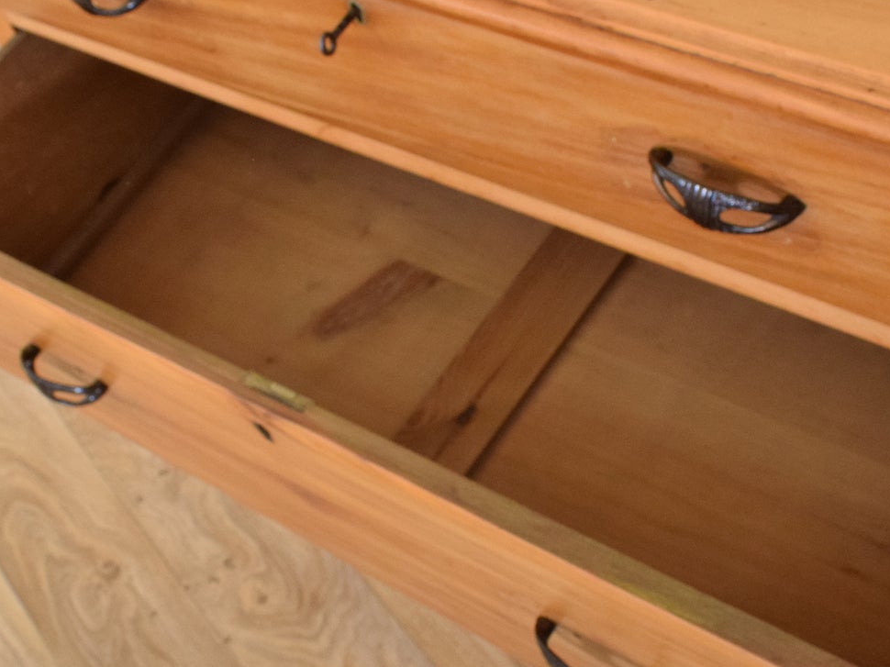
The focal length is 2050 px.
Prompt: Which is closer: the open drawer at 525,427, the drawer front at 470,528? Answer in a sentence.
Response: The closer one is the drawer front.

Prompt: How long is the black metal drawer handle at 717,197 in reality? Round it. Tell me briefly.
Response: 9cm.

